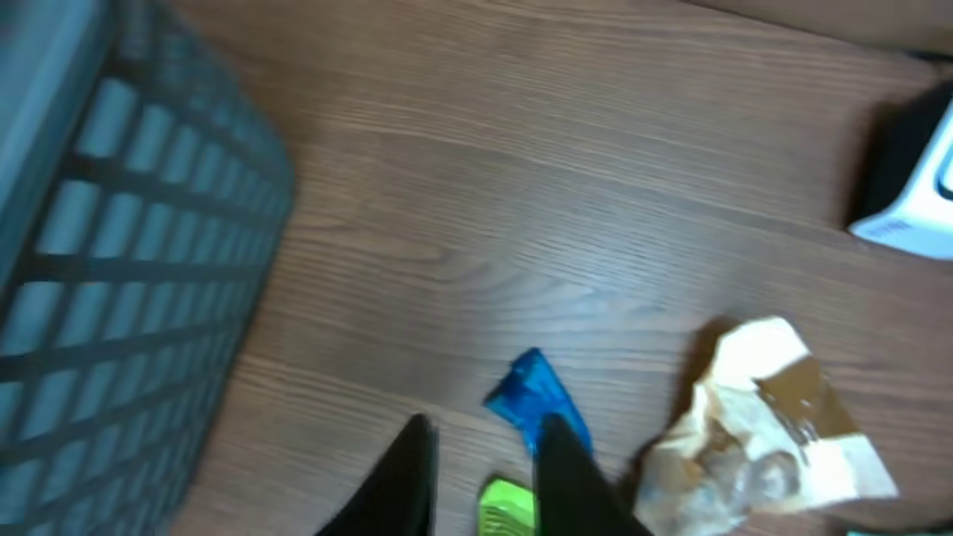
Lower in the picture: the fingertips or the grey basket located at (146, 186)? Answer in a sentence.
The fingertips are lower in the picture.

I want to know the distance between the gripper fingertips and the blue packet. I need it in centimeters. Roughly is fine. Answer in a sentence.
The straight-line distance between the gripper tips and the blue packet is 28 centimetres.

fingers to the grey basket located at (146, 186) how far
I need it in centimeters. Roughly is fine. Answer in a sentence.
The straight-line distance between the gripper tips and the grey basket is 18 centimetres.

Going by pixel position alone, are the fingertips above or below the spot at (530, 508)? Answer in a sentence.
In the photo, the fingertips are above the spot at (530, 508).

